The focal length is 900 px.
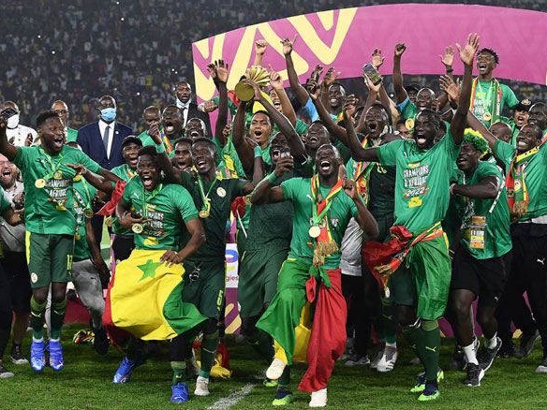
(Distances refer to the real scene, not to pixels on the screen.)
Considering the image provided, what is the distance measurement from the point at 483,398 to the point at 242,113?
3032 millimetres

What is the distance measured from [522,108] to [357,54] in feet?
12.0

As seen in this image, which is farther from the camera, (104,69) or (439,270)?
(104,69)

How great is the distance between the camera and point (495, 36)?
12.1 metres

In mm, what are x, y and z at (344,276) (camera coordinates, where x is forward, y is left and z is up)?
(8148, -640, -648)

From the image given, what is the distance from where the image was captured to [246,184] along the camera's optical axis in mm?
7297

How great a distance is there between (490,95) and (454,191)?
307 cm

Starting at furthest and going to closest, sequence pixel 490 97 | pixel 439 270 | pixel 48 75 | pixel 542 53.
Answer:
1. pixel 48 75
2. pixel 542 53
3. pixel 490 97
4. pixel 439 270

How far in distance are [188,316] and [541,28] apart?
7.36 meters

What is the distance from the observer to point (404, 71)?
487 inches

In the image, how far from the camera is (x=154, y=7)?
23126mm

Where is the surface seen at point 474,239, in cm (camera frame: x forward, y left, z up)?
(737, -164, -28)

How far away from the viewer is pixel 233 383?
7537mm

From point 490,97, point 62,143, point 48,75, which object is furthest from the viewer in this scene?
point 48,75

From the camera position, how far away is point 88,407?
667 cm

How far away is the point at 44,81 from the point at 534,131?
16.6 m

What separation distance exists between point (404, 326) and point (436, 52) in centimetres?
628

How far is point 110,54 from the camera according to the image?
22677mm

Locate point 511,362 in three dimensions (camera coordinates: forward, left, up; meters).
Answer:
(8.47, -2.24, -1.48)

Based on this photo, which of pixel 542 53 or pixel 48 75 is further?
pixel 48 75

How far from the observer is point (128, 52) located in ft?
74.7

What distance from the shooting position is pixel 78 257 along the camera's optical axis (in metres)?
8.48
